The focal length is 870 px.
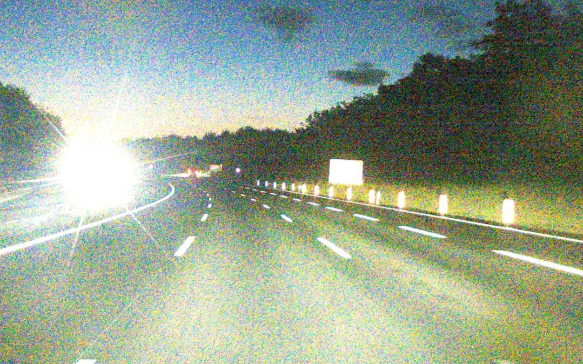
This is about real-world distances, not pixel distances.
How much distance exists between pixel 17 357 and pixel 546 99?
39.0m

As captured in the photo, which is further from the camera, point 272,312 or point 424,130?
point 424,130

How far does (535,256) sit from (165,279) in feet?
29.2

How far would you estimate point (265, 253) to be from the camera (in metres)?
19.5

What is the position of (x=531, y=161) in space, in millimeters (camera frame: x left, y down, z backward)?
(-12429, -1014, -45168)

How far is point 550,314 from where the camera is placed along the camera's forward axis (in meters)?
10.6

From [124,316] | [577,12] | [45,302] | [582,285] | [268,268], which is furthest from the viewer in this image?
[577,12]

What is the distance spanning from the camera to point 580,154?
133ft

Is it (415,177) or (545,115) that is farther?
(415,177)

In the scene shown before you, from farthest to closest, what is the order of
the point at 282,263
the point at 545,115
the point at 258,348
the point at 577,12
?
the point at 577,12, the point at 545,115, the point at 282,263, the point at 258,348

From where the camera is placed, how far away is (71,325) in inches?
372

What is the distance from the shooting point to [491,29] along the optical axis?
62.4 metres

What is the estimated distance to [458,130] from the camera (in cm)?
6360

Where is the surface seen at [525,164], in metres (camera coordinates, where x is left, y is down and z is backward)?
(-13.19, -0.91, -49.15)

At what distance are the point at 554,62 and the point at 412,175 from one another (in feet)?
72.1

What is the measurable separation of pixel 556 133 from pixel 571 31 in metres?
14.0

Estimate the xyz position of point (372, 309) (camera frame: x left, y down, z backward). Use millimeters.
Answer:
(-1017, 1527, -10949)

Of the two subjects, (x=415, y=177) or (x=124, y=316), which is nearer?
(x=124, y=316)

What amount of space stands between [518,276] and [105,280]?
22.9ft

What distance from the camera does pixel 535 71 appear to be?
52889 millimetres

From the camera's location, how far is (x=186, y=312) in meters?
10.4

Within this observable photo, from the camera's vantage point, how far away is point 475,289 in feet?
43.0

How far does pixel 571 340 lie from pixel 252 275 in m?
6.98
